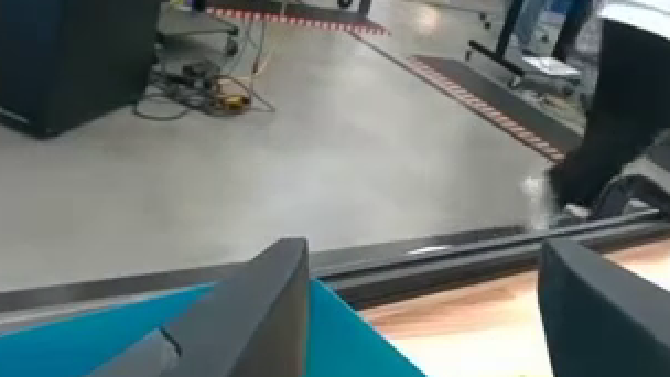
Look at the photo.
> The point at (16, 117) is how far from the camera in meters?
2.23
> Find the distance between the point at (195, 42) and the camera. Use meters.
3.43
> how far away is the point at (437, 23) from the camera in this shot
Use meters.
5.33
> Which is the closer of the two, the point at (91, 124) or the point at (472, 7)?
point at (91, 124)
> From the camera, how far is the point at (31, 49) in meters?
2.11
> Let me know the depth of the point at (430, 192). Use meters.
2.70
